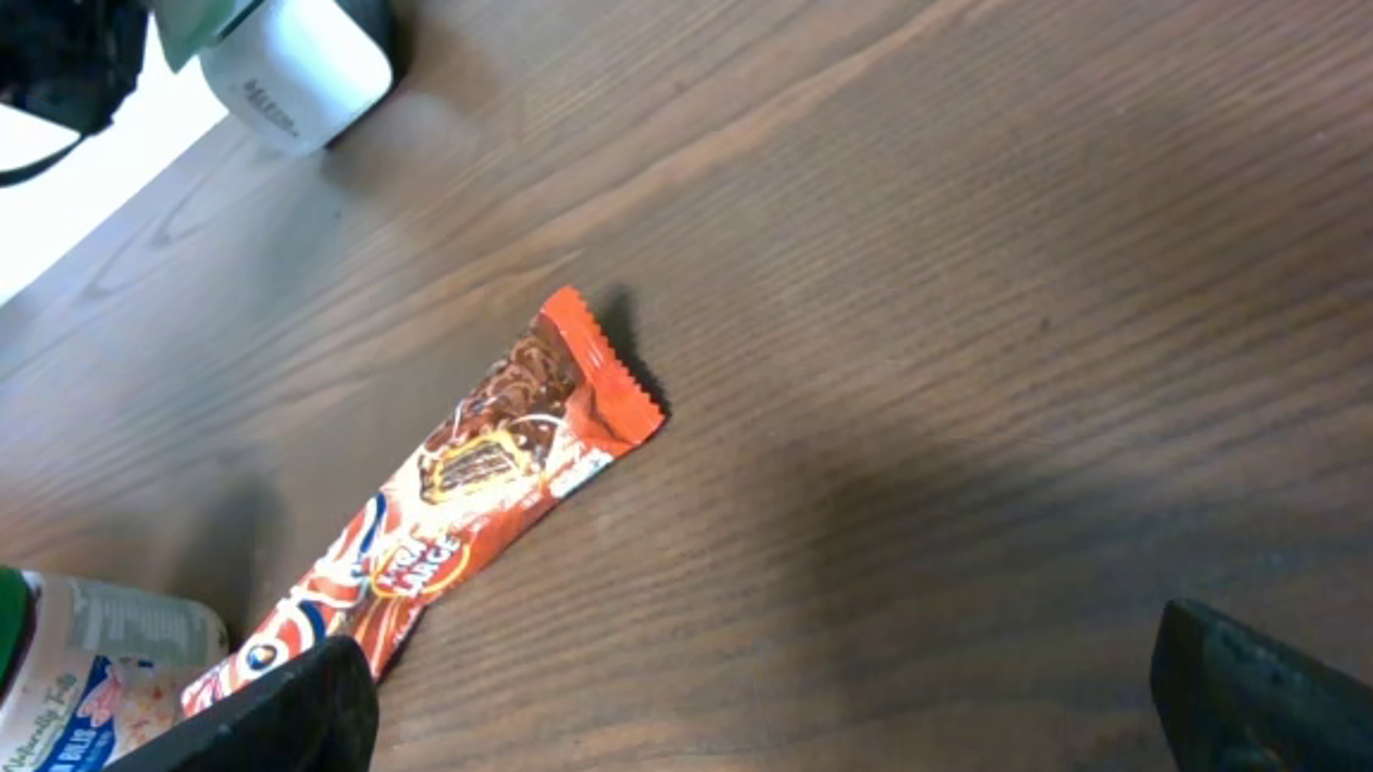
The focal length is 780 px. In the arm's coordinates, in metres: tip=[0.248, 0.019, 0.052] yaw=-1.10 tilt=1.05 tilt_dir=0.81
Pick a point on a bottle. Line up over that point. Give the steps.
Bottle: pixel (101, 646)
Spot straight below the gripper: (914, 743)
Gap right in the picture ~ -0.241 m
Gap up in the picture ~ 0.034 m
Picture right, in the arm's axes = (cos(yaw), sin(yaw)) = (cos(-1.10), sin(-1.10)) = (0.454, -0.891)
Picture up, in the arm's axes = (-sin(yaw), cos(yaw)) = (0.891, 0.454)
Move = gap right * picture right + gap up * picture up = -0.241 * (0.454, -0.891) + 0.034 * (0.891, 0.454) = (-0.079, 0.230) m
New position = tip + move = (0.248, 0.019) + (-0.079, 0.230) = (0.169, 0.249) m
Distance to move = sqrt((-0.079)**2 + 0.230**2) = 0.243 m
Lined up already (within 0.02 m)? 0.243 >= 0.02, so no
